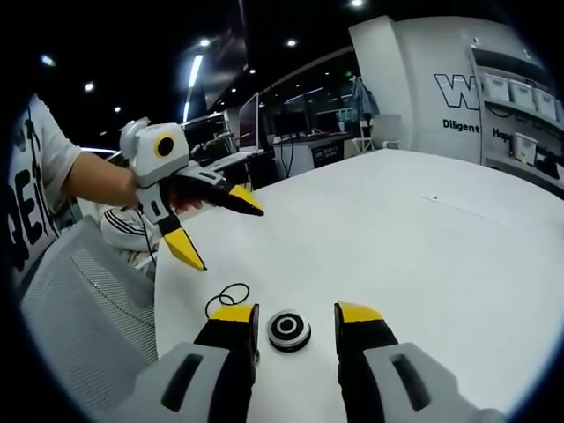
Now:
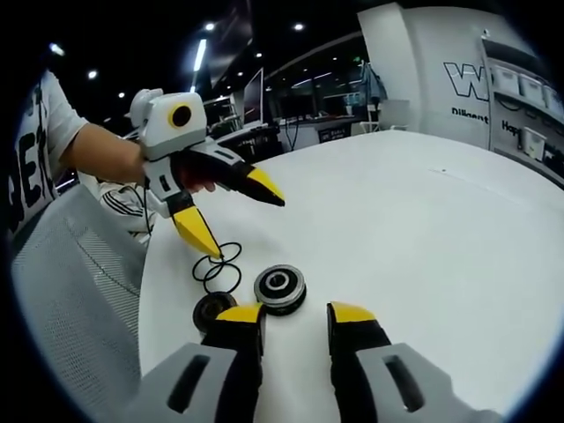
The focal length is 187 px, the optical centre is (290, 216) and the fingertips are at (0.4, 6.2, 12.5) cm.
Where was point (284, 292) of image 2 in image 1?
[292, 335]
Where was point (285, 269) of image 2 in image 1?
[293, 314]
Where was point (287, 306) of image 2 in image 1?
[295, 345]
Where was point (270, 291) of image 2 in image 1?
[280, 333]
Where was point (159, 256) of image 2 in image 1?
[167, 284]
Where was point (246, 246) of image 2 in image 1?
[253, 287]
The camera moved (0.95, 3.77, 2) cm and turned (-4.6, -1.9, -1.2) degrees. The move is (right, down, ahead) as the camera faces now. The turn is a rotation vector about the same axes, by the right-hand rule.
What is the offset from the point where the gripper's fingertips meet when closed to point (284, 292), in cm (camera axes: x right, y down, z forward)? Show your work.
Match in image 1: (292, 335)
Lens distortion: too large to triangulate
Depth by eye ≈ 13.3 cm
Right of the camera ≈ -0.5 cm
Down from the camera ≈ 5.7 cm
Offset = (right, down, depth) − fingertips = (-0.5, 5.7, 13.3) − (0.4, 6.2, 12.5) = (-0.9, -0.5, 0.8) cm
Between the fingers? maybe
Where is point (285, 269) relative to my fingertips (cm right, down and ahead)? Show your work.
Match in image 1: (293, 314)
Lens distortion: too large to triangulate
Depth by eye ≈ 15.3 cm
Right of the camera = (x − centre x) × depth ÷ focal length = (285 − 290) × 15.3 ÷ 187 = -0.4 cm
Down from the camera = (y − centre y) × depth ÷ focal length = (269 − 216) × 15.3 ÷ 187 = 4.3 cm
Offset = (right, down, depth) − fingertips = (-0.4, 4.3, 15.3) − (0.4, 6.2, 12.5) = (-0.8, -1.9, 2.8) cm
Between the fingers? no
